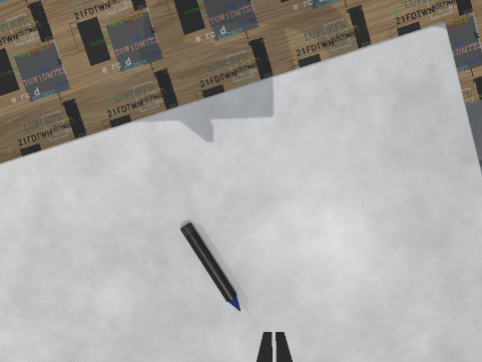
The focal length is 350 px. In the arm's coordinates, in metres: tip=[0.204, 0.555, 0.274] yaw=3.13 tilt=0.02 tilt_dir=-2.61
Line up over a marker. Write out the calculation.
Marker: at (210, 265)
Where the gripper would land: (267, 209)
Offset right in the image ≈ -0.059 m
Offset up in the image ≈ -0.054 m
Image right, in the arm's axes = (cos(yaw), sin(yaw)) = (cos(3.13), sin(3.13)) = (-1.000, 0.012)
Image up, in the arm's axes = (-sin(yaw), cos(yaw)) = (-0.012, -1.000)
Move = offset right × image right + offset up × image up = -0.059 × (-1.000, 0.012) + (-0.054) × (-0.012, -1.000) = (0.060, 0.053) m
Target = tip + move = (0.204, 0.555) + (0.060, 0.053) = (0.264, 0.608) m
Distance to move = √(0.060² + 0.053²) = 0.080 m
Lined up to begin with (within 0.02 m)? 0.080 ≥ 0.02, so no
